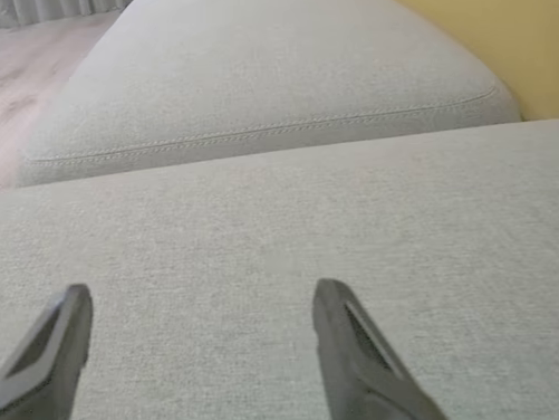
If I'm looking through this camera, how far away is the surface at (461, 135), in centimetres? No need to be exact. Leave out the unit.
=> 41
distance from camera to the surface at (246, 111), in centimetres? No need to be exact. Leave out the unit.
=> 58
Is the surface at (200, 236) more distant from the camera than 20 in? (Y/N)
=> N.
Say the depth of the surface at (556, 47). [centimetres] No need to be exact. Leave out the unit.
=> 58
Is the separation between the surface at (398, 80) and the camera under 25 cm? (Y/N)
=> N.
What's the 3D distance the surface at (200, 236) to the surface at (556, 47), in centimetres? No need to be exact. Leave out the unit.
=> 45
